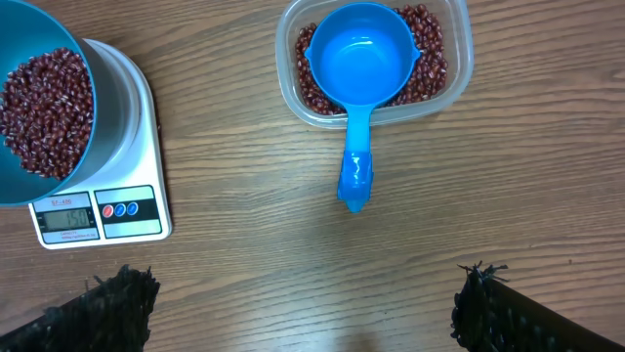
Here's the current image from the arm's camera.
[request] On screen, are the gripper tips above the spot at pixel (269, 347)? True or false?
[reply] True.
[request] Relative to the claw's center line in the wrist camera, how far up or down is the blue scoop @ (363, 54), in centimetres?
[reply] 5.0 up
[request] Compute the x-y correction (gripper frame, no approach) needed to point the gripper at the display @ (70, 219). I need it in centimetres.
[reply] 26.6 left; 11.8 down
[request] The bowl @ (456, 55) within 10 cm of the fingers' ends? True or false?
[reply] False.
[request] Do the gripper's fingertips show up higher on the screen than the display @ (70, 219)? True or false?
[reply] False.
